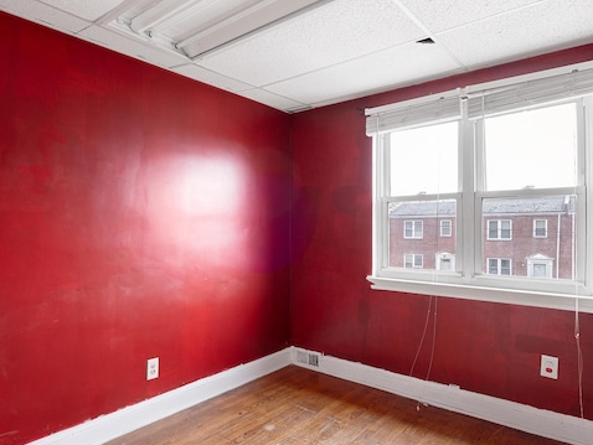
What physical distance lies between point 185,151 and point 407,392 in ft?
8.31

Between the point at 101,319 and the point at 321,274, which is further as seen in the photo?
the point at 321,274

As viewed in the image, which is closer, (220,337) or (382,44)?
(382,44)

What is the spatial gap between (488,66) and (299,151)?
168 cm

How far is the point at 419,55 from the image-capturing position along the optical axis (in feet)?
8.34

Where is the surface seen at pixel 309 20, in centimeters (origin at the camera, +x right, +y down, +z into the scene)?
(6, -107, 204)

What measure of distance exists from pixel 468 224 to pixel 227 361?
7.07 feet

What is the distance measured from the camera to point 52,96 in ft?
6.79

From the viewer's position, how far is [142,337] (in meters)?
2.50

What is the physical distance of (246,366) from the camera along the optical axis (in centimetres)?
326

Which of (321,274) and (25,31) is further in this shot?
(321,274)

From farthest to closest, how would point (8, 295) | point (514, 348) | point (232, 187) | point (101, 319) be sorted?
1. point (232, 187)
2. point (514, 348)
3. point (101, 319)
4. point (8, 295)

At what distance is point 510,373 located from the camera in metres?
2.69

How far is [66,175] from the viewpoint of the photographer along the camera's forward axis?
213 cm

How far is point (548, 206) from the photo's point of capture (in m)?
2.63

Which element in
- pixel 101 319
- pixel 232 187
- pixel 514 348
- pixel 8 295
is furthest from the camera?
pixel 232 187

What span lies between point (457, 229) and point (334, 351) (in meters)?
1.50

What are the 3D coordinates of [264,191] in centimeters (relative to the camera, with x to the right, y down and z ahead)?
(-30, -29, 351)

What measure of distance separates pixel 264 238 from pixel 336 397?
1.45m

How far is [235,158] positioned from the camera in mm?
3206

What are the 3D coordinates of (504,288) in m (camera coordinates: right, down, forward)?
(1.42, 0.45, 2.76)

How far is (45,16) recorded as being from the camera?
1947 millimetres

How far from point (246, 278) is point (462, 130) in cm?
207
